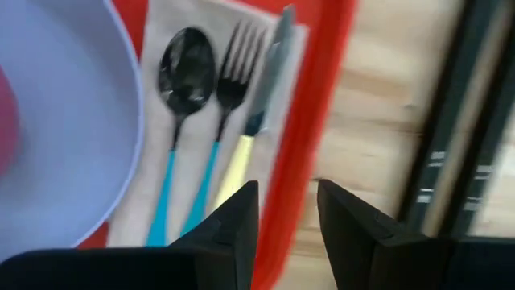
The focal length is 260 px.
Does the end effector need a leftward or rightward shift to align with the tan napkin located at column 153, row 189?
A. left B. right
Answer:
A.
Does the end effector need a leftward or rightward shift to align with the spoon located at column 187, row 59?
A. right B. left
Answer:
B.
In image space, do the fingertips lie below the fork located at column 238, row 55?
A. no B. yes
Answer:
B.
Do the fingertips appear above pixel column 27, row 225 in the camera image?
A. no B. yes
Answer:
B.
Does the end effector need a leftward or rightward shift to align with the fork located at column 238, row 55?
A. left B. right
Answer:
A.
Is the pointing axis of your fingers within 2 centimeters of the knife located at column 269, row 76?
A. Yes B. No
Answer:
B.
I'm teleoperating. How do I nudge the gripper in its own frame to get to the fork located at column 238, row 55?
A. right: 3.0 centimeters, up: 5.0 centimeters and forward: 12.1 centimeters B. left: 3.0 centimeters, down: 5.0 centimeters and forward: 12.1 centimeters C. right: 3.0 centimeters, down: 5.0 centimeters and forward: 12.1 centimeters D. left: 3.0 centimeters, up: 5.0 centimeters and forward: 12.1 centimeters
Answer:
D.
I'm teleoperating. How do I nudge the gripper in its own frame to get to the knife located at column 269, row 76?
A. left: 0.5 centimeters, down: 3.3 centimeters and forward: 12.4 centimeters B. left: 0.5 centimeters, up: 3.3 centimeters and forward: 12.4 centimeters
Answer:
B.
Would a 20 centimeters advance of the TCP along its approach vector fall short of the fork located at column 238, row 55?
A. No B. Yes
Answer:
A.
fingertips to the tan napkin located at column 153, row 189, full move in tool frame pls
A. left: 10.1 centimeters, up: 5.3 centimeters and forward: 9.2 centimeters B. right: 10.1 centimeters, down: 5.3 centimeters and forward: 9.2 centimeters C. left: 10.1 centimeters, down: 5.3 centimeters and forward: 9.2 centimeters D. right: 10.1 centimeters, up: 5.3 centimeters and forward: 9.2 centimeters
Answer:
C.
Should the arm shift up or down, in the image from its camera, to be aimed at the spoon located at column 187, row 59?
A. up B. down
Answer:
A.
